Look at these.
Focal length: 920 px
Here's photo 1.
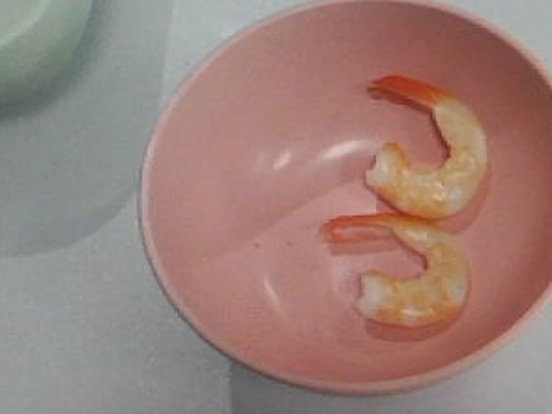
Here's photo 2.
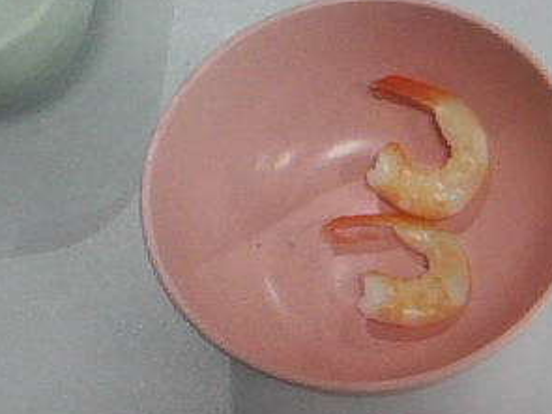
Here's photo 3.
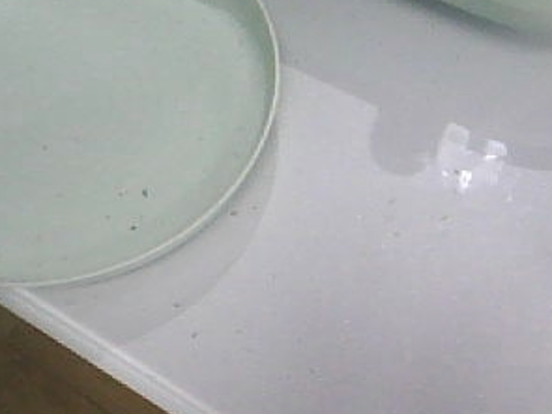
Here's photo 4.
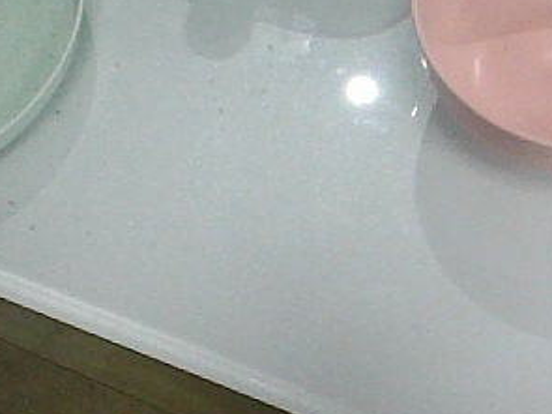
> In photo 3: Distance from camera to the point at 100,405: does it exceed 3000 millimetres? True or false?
false
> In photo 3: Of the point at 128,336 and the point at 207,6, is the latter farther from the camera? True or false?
true
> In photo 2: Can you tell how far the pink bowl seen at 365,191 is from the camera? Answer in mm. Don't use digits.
three hundred twenty-eight millimetres
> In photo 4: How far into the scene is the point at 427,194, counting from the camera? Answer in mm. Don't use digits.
three hundred seventy-seven millimetres
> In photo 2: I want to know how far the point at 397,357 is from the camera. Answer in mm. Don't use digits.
two hundred ninety-seven millimetres
